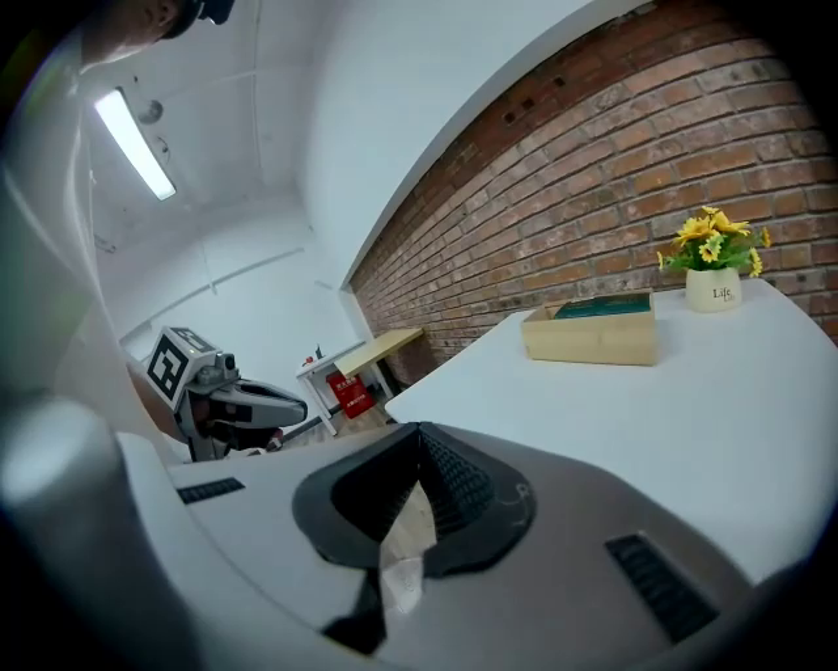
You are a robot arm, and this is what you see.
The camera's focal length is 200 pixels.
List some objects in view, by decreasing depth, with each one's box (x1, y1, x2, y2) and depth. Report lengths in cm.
red bag: [326, 372, 376, 418]; 210.8 cm
wooden table: [335, 328, 423, 398]; 146.7 cm

